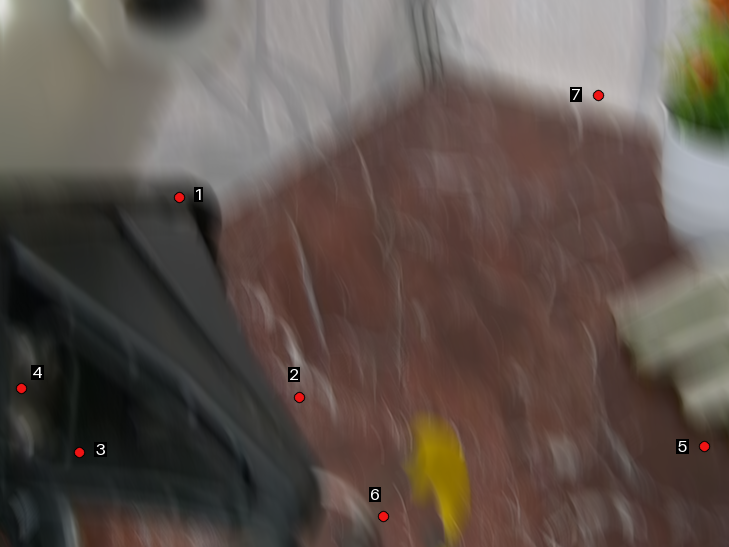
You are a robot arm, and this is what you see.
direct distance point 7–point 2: 54.4 centimeters
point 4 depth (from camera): 10.8 centimeters
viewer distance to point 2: 43.8 centimeters
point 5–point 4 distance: 38.3 centimeters
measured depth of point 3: 11.6 centimeters
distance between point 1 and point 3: 7.6 centimeters
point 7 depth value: 63.2 centimeters
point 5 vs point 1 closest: point 1
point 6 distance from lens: 34.3 centimeters
